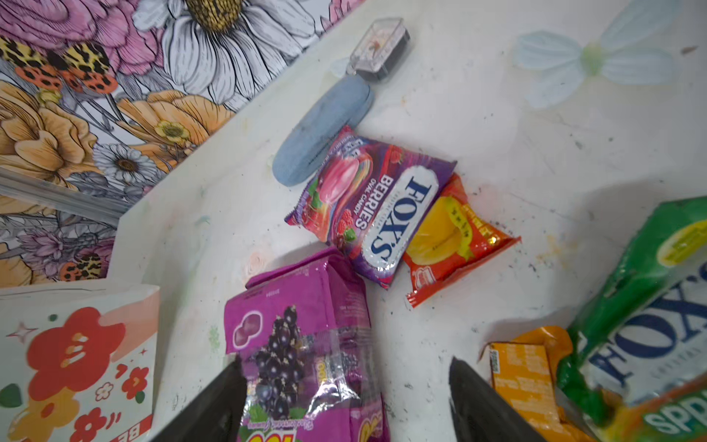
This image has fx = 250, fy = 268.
For a time-of-flight sensor at the lens, would the large green snack packet located at column 634, row 369 or the purple pouch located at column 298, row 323 return its echo later? Answer the large green snack packet located at column 634, row 369 or the purple pouch.
The purple pouch.

Moving the purple pouch only sideways to close the gap with the large green snack packet located at column 634, row 369, does it go left or right?
Right.

Sweeping your gaze from the left side of the picture, which of the red-yellow packet located at column 455, row 241 or the large green snack packet located at column 634, row 369 would you notice earlier?
The red-yellow packet.

Suppose a calibration error shifted a marker from the red-yellow packet located at column 455, row 241 to the purple pouch. In which direction is the shift, left or right?
Left.

